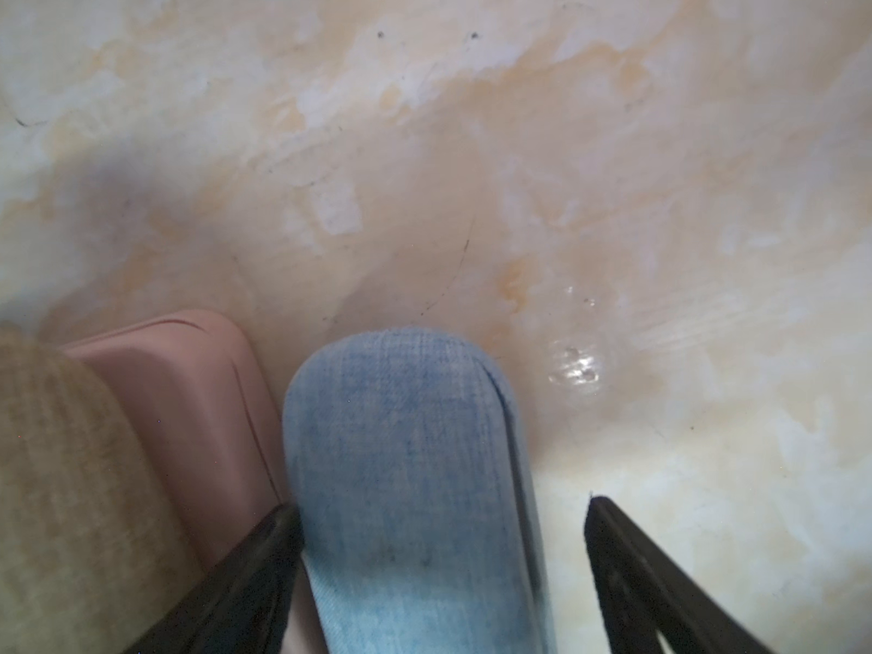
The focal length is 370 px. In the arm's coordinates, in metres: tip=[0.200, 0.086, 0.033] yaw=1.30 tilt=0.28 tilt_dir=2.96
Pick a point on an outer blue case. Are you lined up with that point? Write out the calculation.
Outer blue case: pixel (404, 452)
Spot straight below the gripper: (449, 528)
Offset right in the image ≈ -0.011 m
Offset up in the image ≈ 0.022 m
Image right, in the arm's axes = (cos(yaw), sin(yaw)) = (cos(1.30), sin(1.30)) = (0.267, 0.964)
Image up, in the arm's axes = (-sin(yaw), cos(yaw)) = (-0.964, 0.267)
Move = offset right × image right + offset up × image up = -0.011 × (0.267, 0.964) + 0.022 × (-0.964, 0.267) = (-0.024, -0.005) m
Target = tip + move = (0.200, 0.086) + (-0.024, -0.005) = (0.176, 0.081) m
Distance to move = √((-0.024)² + (-0.005)²) = 0.025 m
Lined up (within 0.02 m)? 0.025 ≥ 0.02, so no
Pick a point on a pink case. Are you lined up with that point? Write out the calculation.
Pink case: pixel (188, 396)
Spot straight below the gripper: (449, 528)
Offset right in the image ≈ -0.063 m
Offset up in the image ≈ 0.034 m
Image right, in the arm's axes = (cos(yaw), sin(yaw)) = (cos(1.30), sin(1.30)) = (0.267, 0.964)
Image up, in the arm's axes = (-sin(yaw), cos(yaw)) = (-0.964, 0.267)
Move = offset right × image right + offset up × image up = -0.063 × (0.267, 0.964) + 0.034 × (-0.964, 0.267) = (-0.050, -0.052) m
Target = tip + move = (0.200, 0.086) + (-0.050, -0.052) = (0.150, 0.034) m
Distance to move = √((-0.050)² + (-0.052)²) = 0.072 m
Lined up (within 0.02 m)? 0.072 ≥ 0.02, so no
